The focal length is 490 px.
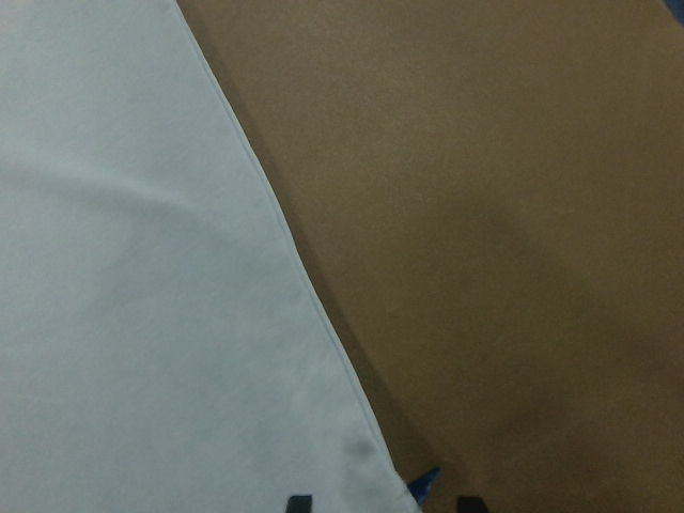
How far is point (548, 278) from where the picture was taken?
0.179 meters

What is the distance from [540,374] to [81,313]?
188mm

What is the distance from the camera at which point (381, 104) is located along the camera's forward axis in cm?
21.8

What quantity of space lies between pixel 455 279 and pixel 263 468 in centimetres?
9.9

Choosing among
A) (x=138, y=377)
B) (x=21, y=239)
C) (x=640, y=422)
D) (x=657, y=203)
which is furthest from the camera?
(x=21, y=239)

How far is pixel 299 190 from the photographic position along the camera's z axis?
0.698 ft

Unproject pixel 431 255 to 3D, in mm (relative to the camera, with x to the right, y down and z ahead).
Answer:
(34, 0, 191)

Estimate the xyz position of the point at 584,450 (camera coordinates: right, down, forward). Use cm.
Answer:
(7.8, 6.3, 15.9)

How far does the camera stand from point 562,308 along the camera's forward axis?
175mm

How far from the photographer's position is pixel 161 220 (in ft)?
0.727

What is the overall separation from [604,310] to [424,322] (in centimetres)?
6.2

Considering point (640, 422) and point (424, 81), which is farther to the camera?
point (424, 81)

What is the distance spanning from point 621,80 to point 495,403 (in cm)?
13.7

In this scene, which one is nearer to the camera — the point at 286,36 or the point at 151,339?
the point at 151,339

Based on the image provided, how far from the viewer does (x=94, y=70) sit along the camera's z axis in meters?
0.261

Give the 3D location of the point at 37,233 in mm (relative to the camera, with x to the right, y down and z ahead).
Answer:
(-146, -10, 235)

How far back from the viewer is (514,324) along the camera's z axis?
17.6 cm

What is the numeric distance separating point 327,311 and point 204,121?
0.369 ft

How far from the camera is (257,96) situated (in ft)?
0.767

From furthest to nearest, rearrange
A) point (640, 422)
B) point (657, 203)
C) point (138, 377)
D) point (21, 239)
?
point (21, 239) → point (138, 377) → point (657, 203) → point (640, 422)

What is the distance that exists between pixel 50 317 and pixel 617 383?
0.747 feet

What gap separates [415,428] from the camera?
0.565ft

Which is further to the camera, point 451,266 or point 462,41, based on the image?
point 462,41
